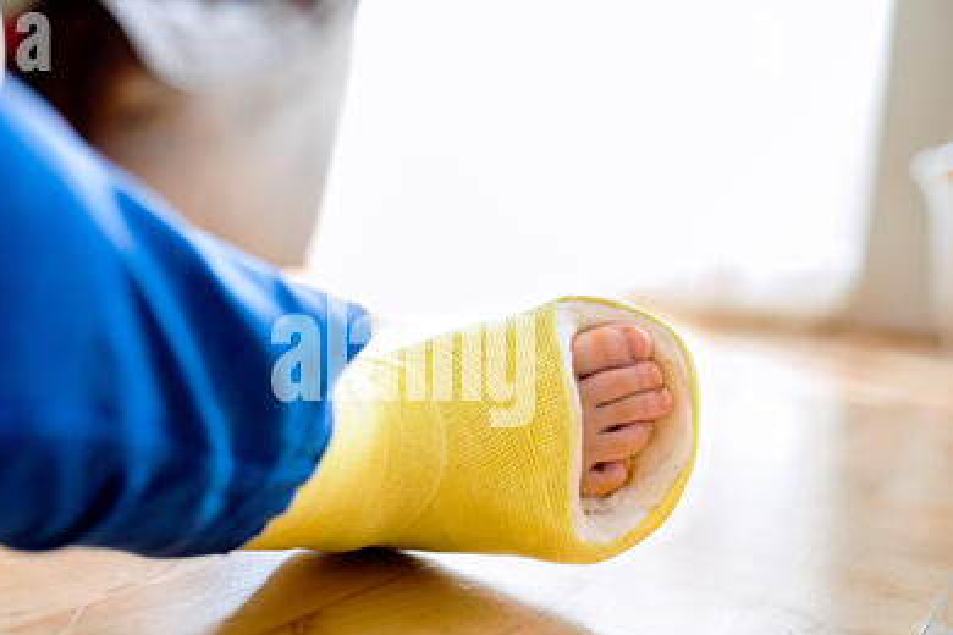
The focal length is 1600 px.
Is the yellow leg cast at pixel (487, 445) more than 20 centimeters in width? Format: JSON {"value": false}
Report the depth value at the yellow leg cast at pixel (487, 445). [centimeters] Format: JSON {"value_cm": 69}
